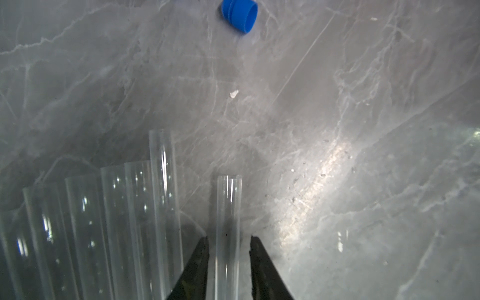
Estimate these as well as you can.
The gripper's remaining advance to be level with the test tube at (x=228, y=208) is 0.021m.
Relative to the jaws, the side-to-side position of the test tube at (x=228, y=208) is 0.004m left.
